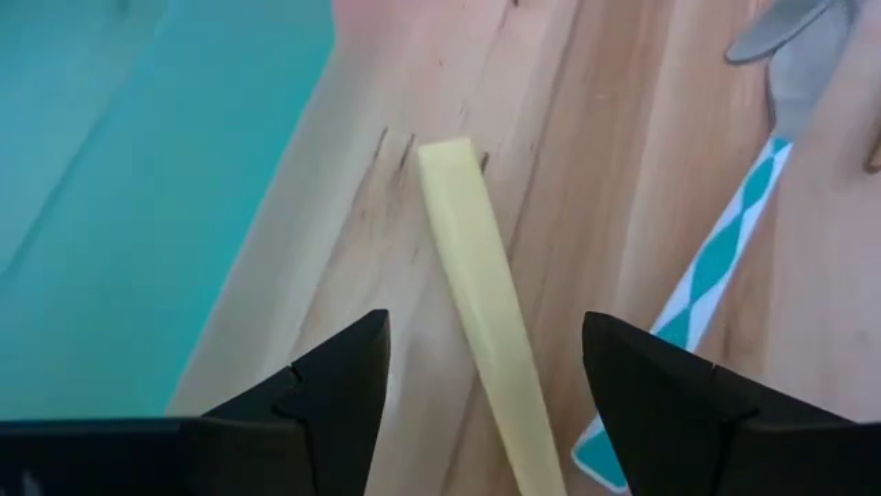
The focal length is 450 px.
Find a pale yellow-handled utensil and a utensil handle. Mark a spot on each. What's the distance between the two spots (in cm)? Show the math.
Pale yellow-handled utensil: at (454, 190), depth ≈ 13.5 cm
Utensil handle: at (680, 325), depth ≈ 12.3 cm
Gap in the image plane ≈ 7.4 cm
Depth gap = 13.5 − 12.3 = 1.2 cm
Distance = √(gap in the image plane² + depth gap²) = √(7.4² + 1.2²) = 7.5 cm
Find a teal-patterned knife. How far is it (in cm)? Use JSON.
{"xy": [803, 26], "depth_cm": 15.3}
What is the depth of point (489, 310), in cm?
12.3
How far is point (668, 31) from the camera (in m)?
0.156
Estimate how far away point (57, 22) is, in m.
0.173
